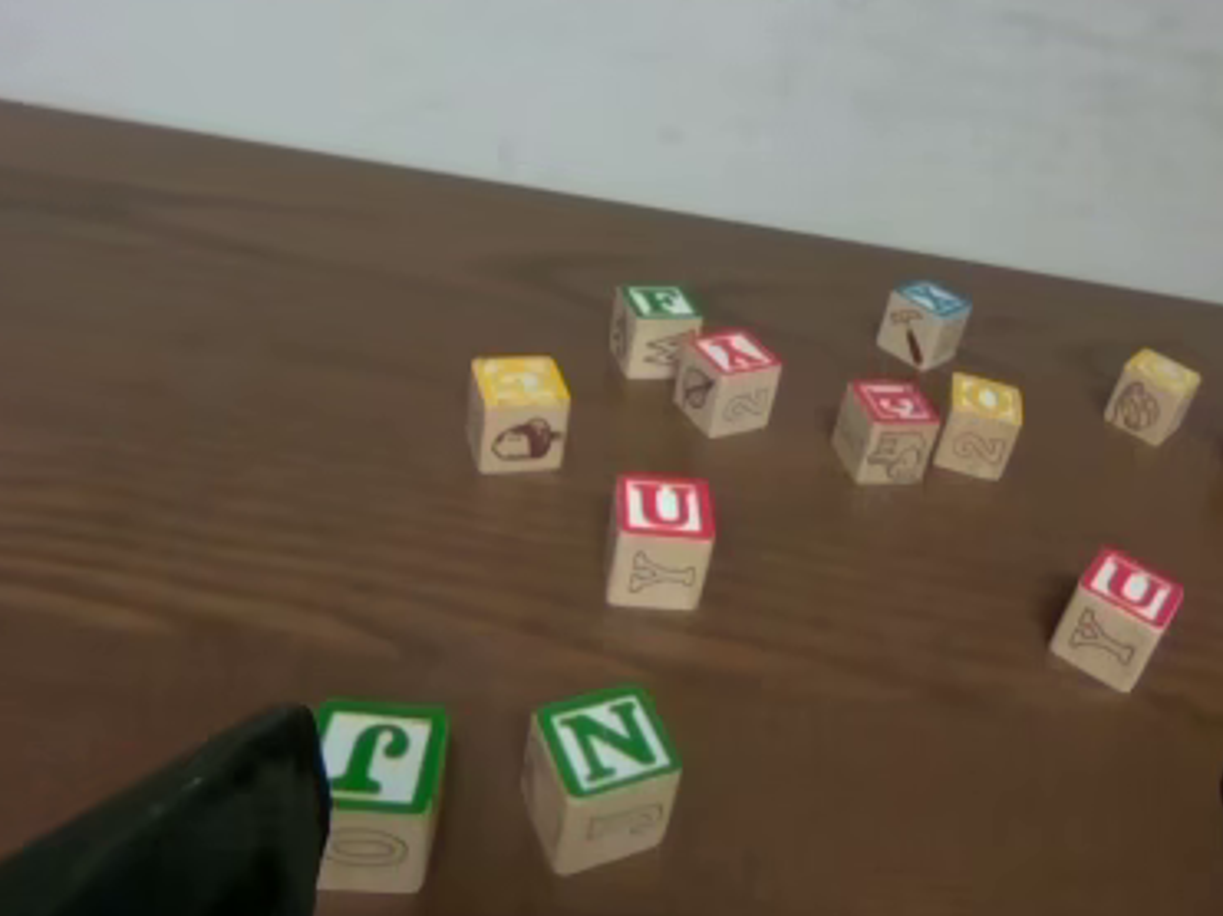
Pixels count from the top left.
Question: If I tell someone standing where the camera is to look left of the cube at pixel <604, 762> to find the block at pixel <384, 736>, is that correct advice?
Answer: Yes

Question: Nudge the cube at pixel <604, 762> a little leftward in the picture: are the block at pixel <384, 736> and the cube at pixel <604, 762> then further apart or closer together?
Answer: Closer together

